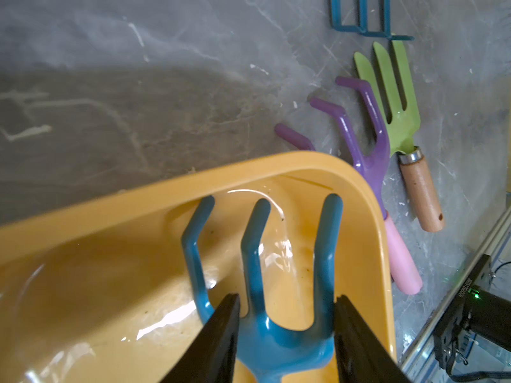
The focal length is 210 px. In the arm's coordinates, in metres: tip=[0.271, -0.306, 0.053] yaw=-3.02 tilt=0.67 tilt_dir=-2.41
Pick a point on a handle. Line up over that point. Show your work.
Handle: at (413, 164)
Where the gripper would land: (242, 265)
Error right in the picture ~ 0.172 m
Error up in the picture ~ 0.058 m
Picture right, in the arm's axes = (cos(yaw), sin(yaw)) = (cos(-3.02), sin(-3.02)) = (-0.993, -0.121)
Picture up, in the arm's axes = (-sin(yaw), cos(yaw)) = (0.121, -0.993)
Move = error right * picture right + error up * picture up = 0.172 * (-0.993, -0.121) + 0.058 * (0.121, -0.993) = (-0.164, -0.078) m
Goal = tip + move = (0.271, -0.306) + (-0.164, -0.078) = (0.107, -0.384) m
Length of the move = sqrt((-0.164)**2 + (-0.078)**2) = 0.182 m
Lined up before the move (within 0.02 m)? 0.182 >= 0.02, so no
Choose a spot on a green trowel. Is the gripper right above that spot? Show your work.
Green trowel: at (405, 123)
Where the gripper would land: (242, 265)
Error right in the picture ~ 0.169 m
Error up in the picture ~ 0.095 m
Picture right, in the arm's axes = (cos(yaw), sin(yaw)) = (cos(-3.02), sin(-3.02)) = (-0.993, -0.121)
Picture up, in the arm's axes = (-sin(yaw), cos(yaw)) = (0.121, -0.993)
Move = error right * picture right + error up * picture up = 0.169 * (-0.993, -0.121) + 0.095 * (0.121, -0.993) = (-0.156, -0.115) m
Goal = tip + move = (0.271, -0.306) + (-0.156, -0.115) = (0.115, -0.421) m
Length of the move = sqrt((-0.156)**2 + (-0.115)**2) = 0.194 m
Lined up (within 0.02 m)? 0.194 >= 0.02, so no
